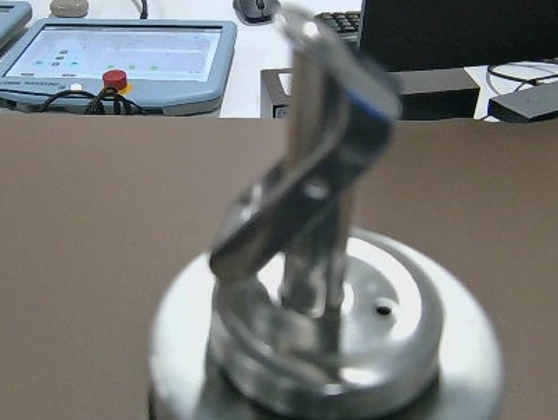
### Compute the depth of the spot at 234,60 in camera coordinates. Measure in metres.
Approximately 0.862 m.

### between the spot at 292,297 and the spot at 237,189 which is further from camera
The spot at 237,189.

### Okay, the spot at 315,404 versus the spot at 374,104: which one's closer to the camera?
The spot at 374,104.

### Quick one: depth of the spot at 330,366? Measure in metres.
Approximately 0.165 m.

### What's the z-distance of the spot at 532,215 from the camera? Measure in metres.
Approximately 0.475 m.

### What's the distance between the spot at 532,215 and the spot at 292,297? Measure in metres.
Approximately 0.350 m.

